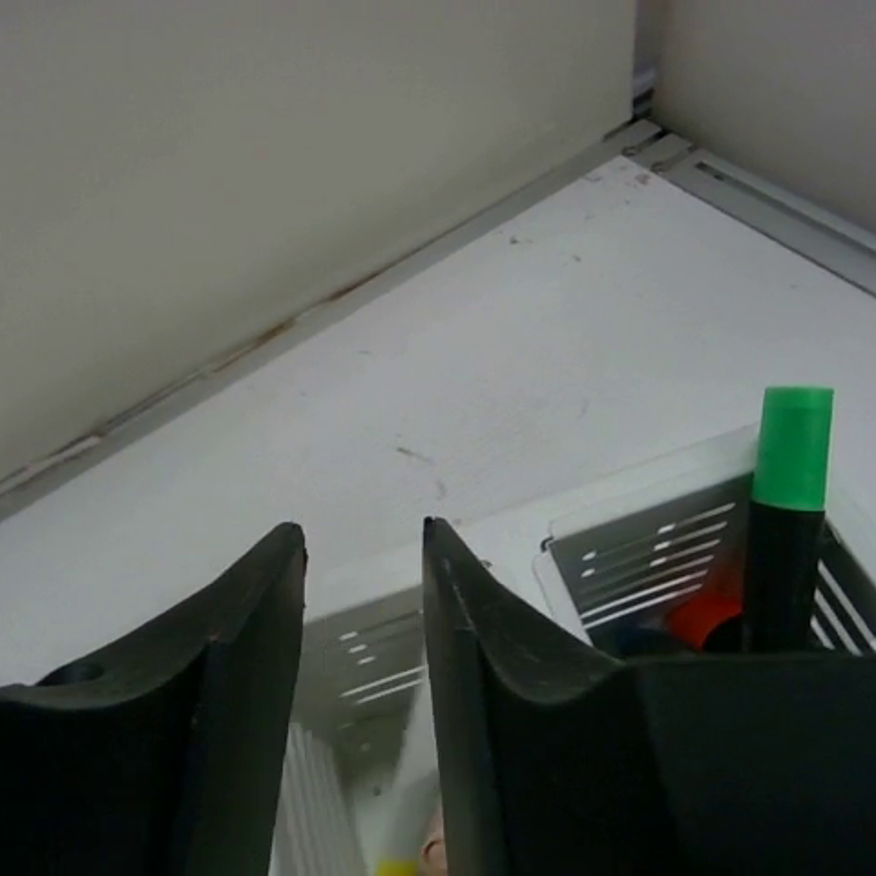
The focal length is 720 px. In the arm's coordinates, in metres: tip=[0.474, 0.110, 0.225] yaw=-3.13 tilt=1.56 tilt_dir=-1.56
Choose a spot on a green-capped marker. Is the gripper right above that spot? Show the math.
Green-capped marker: pixel (787, 493)
Where the gripper would land: (496, 777)
Offset right in the picture: about 0.099 m
Offset up in the picture: about 0.027 m
Picture right, in the arm's axes = (cos(yaw), sin(yaw)) = (cos(-3.13), sin(-3.13)) = (-1.000, -0.012)
Picture up, in the arm's axes = (-sin(yaw), cos(yaw)) = (0.012, -1.000)
Move = offset right * picture right + offset up * picture up = 0.099 * (-1.000, -0.012) + 0.027 * (0.012, -1.000) = (-0.099, -0.028) m
New position = tip + move = (0.474, 0.110) + (-0.099, -0.028) = (0.375, 0.082) m
Distance to move = sqrt((-0.099)^2 + (-0.028)^2) = 0.103 m
Lined up (within 0.02 m)? 0.103 >= 0.02, so no
